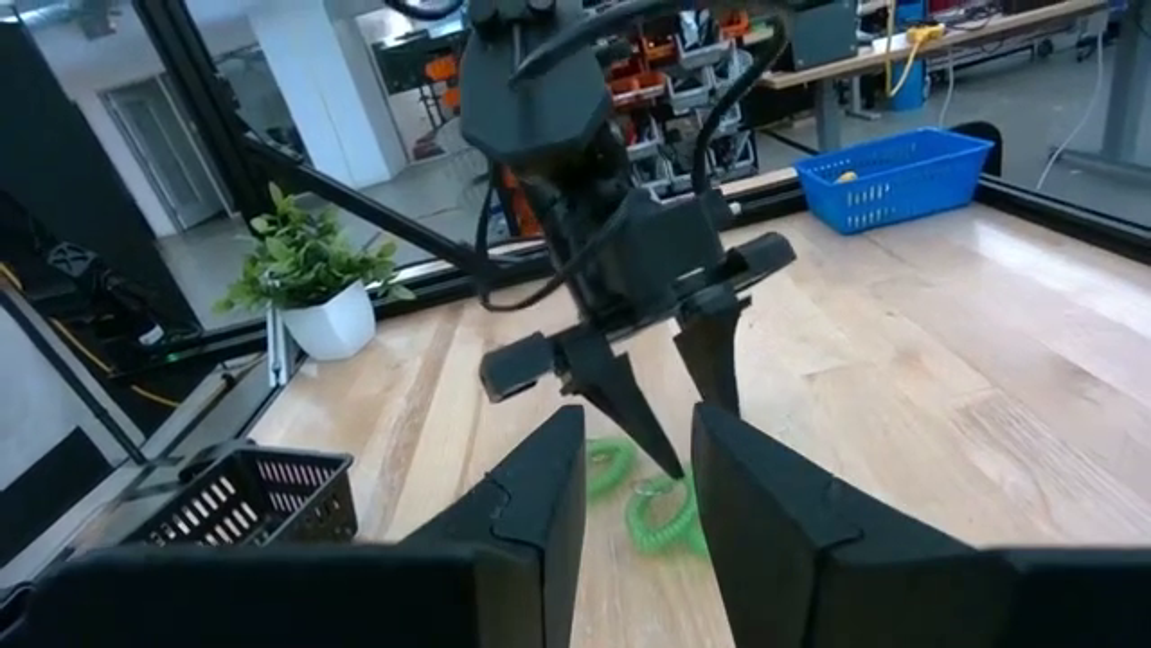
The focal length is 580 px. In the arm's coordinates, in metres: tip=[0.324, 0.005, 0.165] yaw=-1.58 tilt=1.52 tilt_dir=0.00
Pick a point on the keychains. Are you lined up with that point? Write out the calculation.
Keychains: at (644, 495)
Going straight down, the gripper lands: below the image
Error right in the image ~ -0.017 m
Error up in the image ~ 0.173 m
Image right, in the arm's axes = (cos(yaw), sin(yaw)) = (cos(-1.58), sin(-1.58)) = (-0.009, -1.000)
Image up, in the arm's axes = (-sin(yaw), cos(yaw)) = (1.000, -0.009)
Move = error right * image right + error up * image up = -0.017 * (-0.009, -1.000) + 0.173 * (1.000, -0.009) = (0.173, 0.015) m
Goal = tip + move = (0.324, 0.005) + (0.173, 0.015) = (0.497, 0.020) m
Length of the move = sqrt(0.173**2 + 0.015**2) = 0.174 m
Lined up (within 0.02 m)? 0.174 >= 0.02, so no
